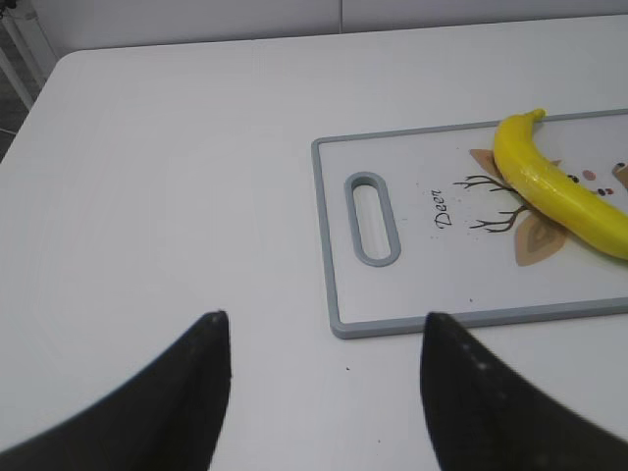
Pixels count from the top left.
Q1. Tell me how far into the scene the spot at pixel (416, 79) sits, measured from the camera. Answer in cm.
A1. 57.9

Q2. Which object lies further away from the lens, the spot at pixel (547, 354) or the spot at pixel (539, 25)?
A2. spot at pixel (539, 25)

Q3. How much greater is the camera distance to the spot at pixel (213, 81) than to the spot at pixel (526, 369)? Answer in cm.
A3. 24.9

Q4. Estimate the distance between the camera and the spot at pixel (579, 306). Answer in cm.
A4. 37.4

Q5. Depth reading at the spot at pixel (462, 435)? Answer in cm.
A5. 9.2

Q6. How much is the distance from the spot at pixel (579, 306) to the spot at pixel (213, 81)? Answer in cm.
A6. 46.5

